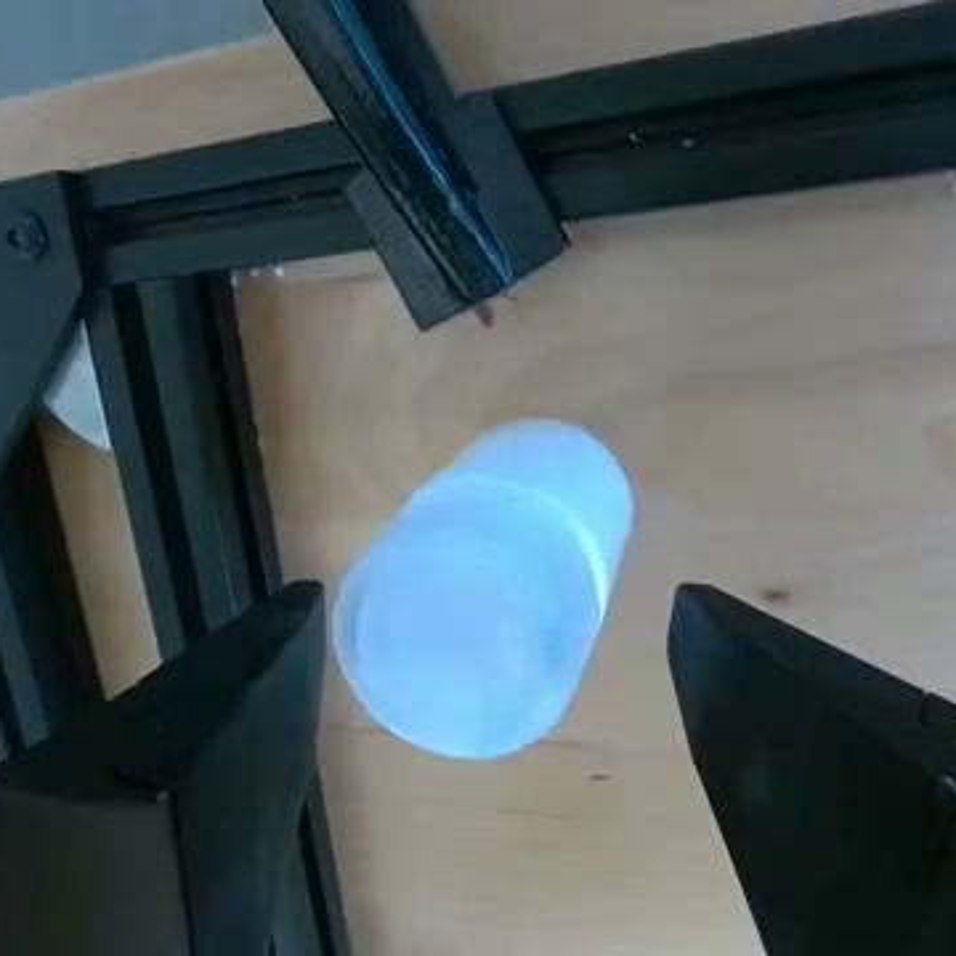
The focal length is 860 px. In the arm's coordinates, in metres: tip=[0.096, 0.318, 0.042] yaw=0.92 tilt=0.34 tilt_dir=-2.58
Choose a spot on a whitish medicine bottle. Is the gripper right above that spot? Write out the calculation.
Whitish medicine bottle: at (476, 612)
Where the gripper would land: (499, 635)
Offset right in the picture: about -0.002 m
Offset up in the picture: about 0.004 m
Picture right, in the arm's axes = (cos(yaw), sin(yaw)) = (cos(0.92), sin(0.92)) = (0.606, 0.796)
Picture up, in the arm's axes = (-sin(yaw), cos(yaw)) = (-0.796, 0.606)
Move = offset right * picture right + offset up * picture up = -0.002 * (0.606, 0.796) + 0.004 * (-0.796, 0.606) = (-0.004, 0.001) m
Target = tip + move = (0.096, 0.318) + (-0.004, 0.001) = (0.092, 0.319) m
Distance to move = sqrt((-0.004)^2 + 0.001^2) = 0.004 m
Lined up (within 0.02 m)? 0.004 < 0.02, so yes
